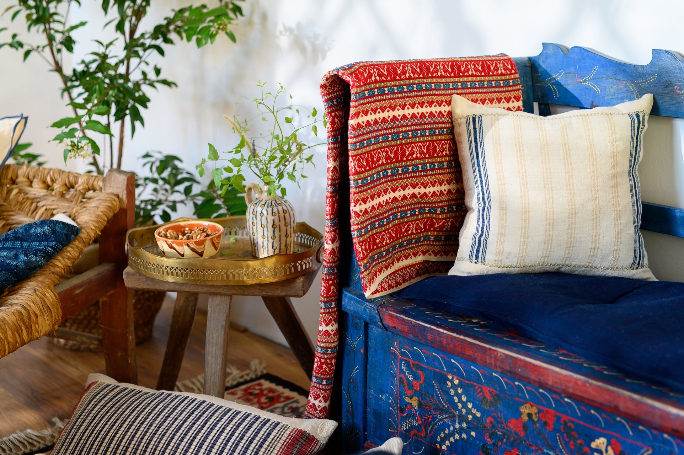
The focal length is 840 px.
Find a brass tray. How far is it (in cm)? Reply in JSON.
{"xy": [225, 263], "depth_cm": 188.3}
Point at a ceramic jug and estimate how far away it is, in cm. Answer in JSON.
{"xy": [269, 222], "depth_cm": 196.4}
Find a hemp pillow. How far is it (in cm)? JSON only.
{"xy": [551, 190], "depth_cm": 175.8}
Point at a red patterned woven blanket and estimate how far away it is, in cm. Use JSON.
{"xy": [396, 177], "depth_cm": 178.0}
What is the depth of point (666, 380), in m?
1.426
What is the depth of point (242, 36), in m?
2.630
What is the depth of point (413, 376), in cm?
171.1
